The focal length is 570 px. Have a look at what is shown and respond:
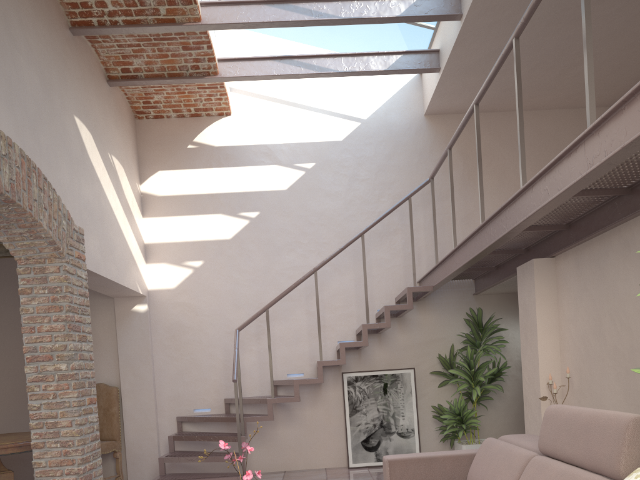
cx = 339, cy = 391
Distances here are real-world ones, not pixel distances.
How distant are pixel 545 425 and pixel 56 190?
13.4 feet

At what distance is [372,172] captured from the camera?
6952 mm

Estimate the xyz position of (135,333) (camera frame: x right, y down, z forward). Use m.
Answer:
(-2.45, -0.70, 6.81)

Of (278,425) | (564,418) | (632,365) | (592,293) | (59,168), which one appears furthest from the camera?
(278,425)

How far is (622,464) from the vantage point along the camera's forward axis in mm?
2145

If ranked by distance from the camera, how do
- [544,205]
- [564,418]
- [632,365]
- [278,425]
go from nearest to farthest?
1. [564,418]
2. [544,205]
3. [632,365]
4. [278,425]

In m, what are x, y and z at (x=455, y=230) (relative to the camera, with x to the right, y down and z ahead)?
(1.08, -1.49, 5.25)

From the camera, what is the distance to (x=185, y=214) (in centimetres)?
688

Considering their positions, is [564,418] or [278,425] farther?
[278,425]

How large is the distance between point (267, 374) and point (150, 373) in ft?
4.61

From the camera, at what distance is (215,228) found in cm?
689

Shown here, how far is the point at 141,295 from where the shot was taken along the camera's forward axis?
22.0 ft

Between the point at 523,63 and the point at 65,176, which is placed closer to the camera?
the point at 65,176

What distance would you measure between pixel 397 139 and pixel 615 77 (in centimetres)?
249

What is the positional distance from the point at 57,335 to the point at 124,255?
1805 mm

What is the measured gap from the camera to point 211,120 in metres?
6.85

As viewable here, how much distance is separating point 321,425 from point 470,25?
14.5 feet

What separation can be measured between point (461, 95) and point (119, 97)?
384 cm

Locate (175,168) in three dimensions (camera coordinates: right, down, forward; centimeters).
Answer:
(-197, -270, 685)

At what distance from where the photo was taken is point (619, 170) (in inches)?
127

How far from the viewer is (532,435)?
3.61m

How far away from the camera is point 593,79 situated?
2.64 metres

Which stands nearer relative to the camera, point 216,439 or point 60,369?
point 60,369
